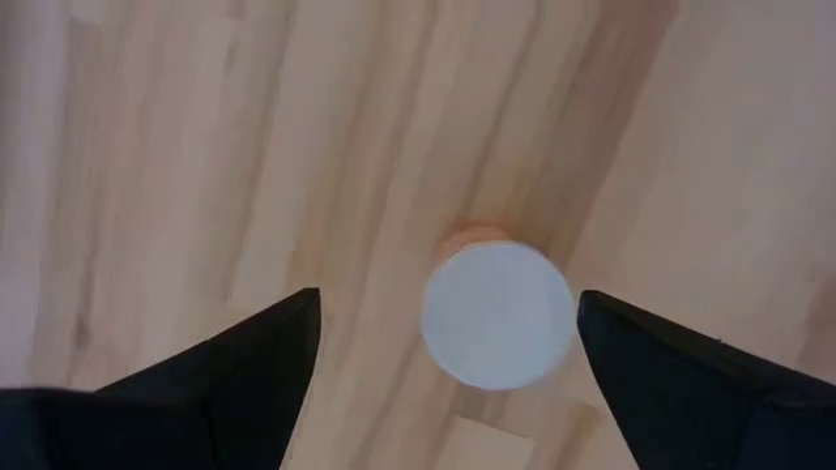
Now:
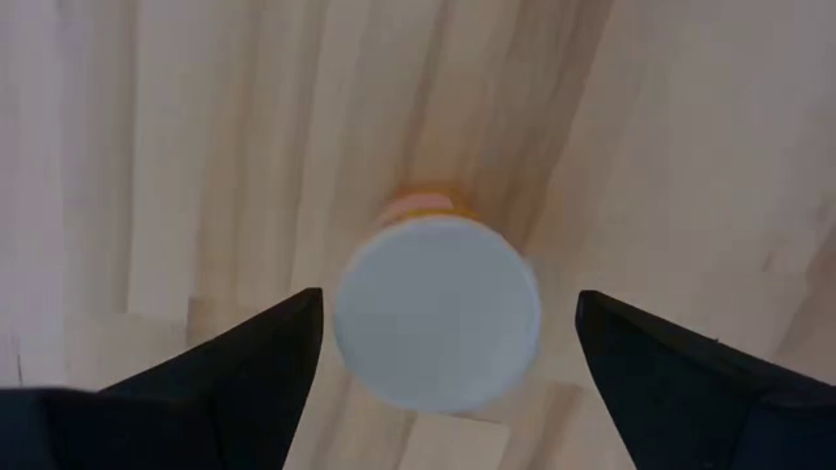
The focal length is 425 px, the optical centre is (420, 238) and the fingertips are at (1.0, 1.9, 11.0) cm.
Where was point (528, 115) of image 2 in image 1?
[571, 171]
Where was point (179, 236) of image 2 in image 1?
[278, 247]
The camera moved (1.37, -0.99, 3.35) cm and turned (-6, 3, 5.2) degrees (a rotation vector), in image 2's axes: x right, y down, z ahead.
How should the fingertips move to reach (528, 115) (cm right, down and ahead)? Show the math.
In image 1: (571, 171)
Lens distortion: small
Corrected for the turn = (571, 171) rotated by (6, -3, -5.2) degrees = (541, 113)
Disparity in x = 541 − 528 = 13 px
Pixels from centre = 541 − 420 = 121 px
Depth = (focal length × move right − pixels from centre × move ahead) ÷ disparity = (425 × 1.37 − 121 × 3.35) ÷ 13 = (582.25 − 405.35) ÷ 13 = 176.9 ÷ 13 = 13.6 cm
Right of the camera = (x − centre x) × depth ÷ focal length = (528 − 420) × 13.6 ÷ 425 = 3.5 cm
Down from the camera = (y − centre y) × depth ÷ focal length = (115 − 238) × 13.6 ÷ 425 = -3.9 cm
Offset = (right, down, depth) − fingertips = (3.5, -3.9, 13.6) − (1.0, 1.9, 11.0) = (2.5, -5.8, 2.6) cm
If I closed now, would that point be between the fingertips? no
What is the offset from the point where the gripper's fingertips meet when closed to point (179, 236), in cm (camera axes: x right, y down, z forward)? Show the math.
In image 1: (278, 247)
Lens distortion: small
Corrected for the turn = (278, 247) rotated by (6, -3, -5.2) degrees = (252, 216)
Disparity in x = 252 − 179 = 73 px
Pixels from centre = 252 − 420 = -168 px
Depth = (focal length × move right − pixels from centre × move ahead) ÷ disparity = (425 × 1.37 − (-168) × 3.35) ÷ 73 = (582.25 − (-562.8)) ÷ 73 = 1145.05 ÷ 73 = 15.7 cm
Right of the camera ≈ -9.1 cm
Down from the camera ≈ -0.1 cm
Offset = (right, down, depth) − fingertips = (-9.1, -0.1, 15.7) − (1.0, 1.9, 11.0) = (-10.1, -2.0, 4.7) cm
If I closed now, would that point be between the fingertips? no
